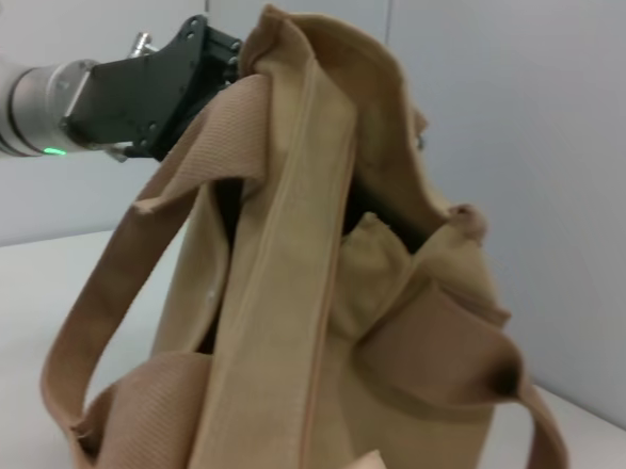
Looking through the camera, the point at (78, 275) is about 82.9 centimeters away.
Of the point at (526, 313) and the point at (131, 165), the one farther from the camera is the point at (131, 165).
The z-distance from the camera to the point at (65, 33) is 89.4 centimeters.
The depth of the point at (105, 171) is 98.6 centimeters.
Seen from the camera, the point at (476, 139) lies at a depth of 67.5 centimeters.
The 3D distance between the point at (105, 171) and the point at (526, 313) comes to 64.7 centimeters.
